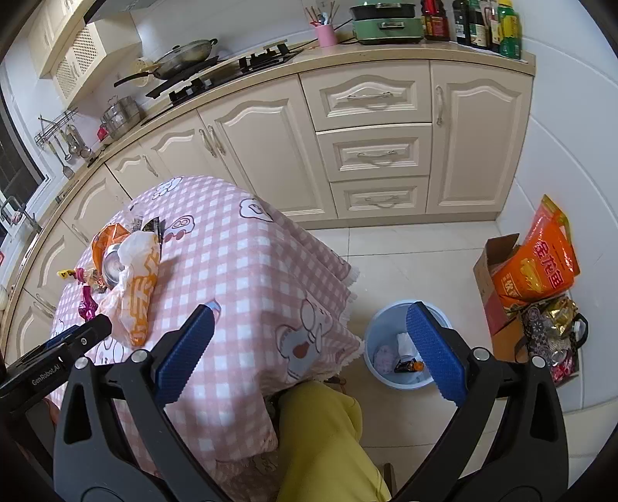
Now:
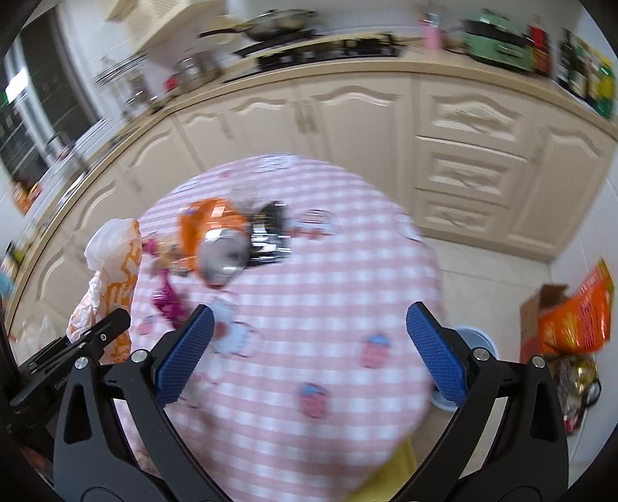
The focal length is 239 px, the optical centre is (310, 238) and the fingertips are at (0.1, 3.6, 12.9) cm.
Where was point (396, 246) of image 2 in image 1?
[234, 227]
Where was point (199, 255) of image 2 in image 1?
[103, 270]
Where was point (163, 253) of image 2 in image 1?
[88, 278]
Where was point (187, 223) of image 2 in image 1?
[97, 247]
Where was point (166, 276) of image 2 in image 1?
[87, 291]
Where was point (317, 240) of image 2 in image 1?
[181, 239]
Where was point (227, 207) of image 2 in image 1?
[121, 228]
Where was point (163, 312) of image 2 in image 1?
[86, 317]
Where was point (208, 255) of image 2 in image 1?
[107, 267]
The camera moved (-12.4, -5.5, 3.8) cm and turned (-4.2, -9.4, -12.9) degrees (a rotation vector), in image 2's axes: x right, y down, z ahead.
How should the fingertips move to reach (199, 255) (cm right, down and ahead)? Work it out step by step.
Match in image 1: (103, 270)
Lens distortion: too large to triangulate
Estimated depth ~ 23.7 cm
Right of the camera ~ -12.0 cm
Down from the camera ~ 1.8 cm
Offset = (right, down, depth) - fingertips = (-12.0, 1.8, 23.7) - (0.1, 3.6, 12.9) = (-12.1, -1.8, 10.8) cm
Would closing now pinch that exact spot? no
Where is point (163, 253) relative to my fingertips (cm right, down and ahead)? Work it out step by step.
Match in image 1: (88, 278)
Lens distortion: too large to triangulate
Estimated depth ~ 28.4 cm
Right of the camera ~ -20.2 cm
Down from the camera ~ 2.2 cm
Offset = (right, down, depth) - fingertips = (-20.2, 2.2, 28.4) - (0.1, 3.6, 12.9) = (-20.3, -1.4, 15.5) cm
Would closing now pinch that exact spot? no
